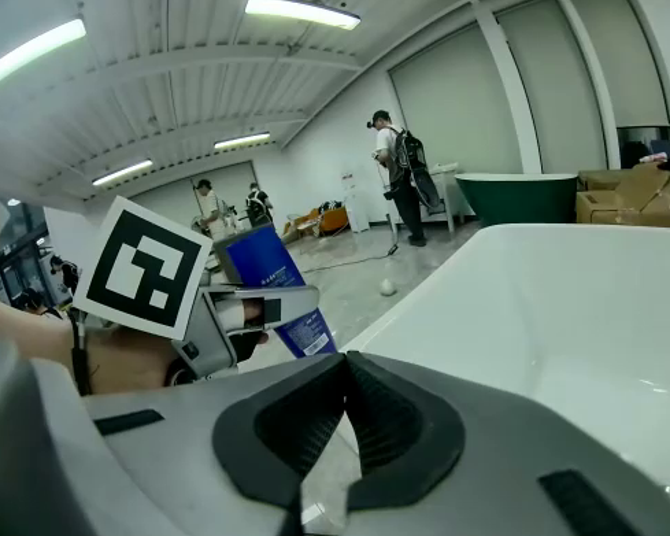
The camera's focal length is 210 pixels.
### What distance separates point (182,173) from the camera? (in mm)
About 3837 mm from the camera.

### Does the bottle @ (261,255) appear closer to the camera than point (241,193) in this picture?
yep

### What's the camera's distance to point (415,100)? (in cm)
About 230.1 cm from the camera.

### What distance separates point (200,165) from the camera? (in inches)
Looks like 155.9 in.

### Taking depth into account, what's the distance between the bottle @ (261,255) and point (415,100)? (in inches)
Close to 134.2 in.

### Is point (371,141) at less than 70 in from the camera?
nope

